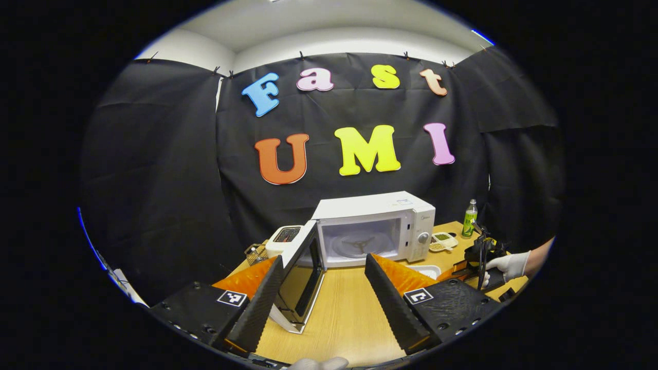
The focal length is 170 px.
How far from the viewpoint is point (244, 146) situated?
0.83 m

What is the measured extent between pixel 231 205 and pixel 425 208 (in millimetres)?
973

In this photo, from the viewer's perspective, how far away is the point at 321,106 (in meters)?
0.83

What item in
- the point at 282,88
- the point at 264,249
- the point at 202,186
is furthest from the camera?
the point at 282,88

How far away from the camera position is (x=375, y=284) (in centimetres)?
10.6

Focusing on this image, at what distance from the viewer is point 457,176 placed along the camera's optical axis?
78.2 cm

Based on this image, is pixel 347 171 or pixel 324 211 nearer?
pixel 324 211

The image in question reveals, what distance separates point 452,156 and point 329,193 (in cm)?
79.5

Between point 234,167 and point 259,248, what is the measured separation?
1.809ft

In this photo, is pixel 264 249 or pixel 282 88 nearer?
pixel 264 249

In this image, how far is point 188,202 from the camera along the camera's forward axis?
626 mm

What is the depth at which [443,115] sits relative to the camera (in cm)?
75.0

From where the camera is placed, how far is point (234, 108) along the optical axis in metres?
0.80

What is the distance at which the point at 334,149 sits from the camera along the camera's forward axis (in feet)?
2.83

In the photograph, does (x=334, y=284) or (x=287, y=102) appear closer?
(x=334, y=284)

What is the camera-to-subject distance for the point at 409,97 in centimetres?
79.1

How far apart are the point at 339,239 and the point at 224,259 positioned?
0.72 m

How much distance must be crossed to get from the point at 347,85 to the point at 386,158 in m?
0.55

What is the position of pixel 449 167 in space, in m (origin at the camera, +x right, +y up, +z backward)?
(0.741, 0.137, -0.798)

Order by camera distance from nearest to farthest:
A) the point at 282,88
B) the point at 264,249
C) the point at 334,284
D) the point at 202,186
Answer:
the point at 334,284, the point at 264,249, the point at 202,186, the point at 282,88

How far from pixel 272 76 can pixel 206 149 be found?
2.171 feet

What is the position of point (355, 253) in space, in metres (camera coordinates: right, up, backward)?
(0.107, -0.286, -0.575)

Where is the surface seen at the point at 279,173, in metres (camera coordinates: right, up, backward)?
(-0.258, 0.087, -0.859)
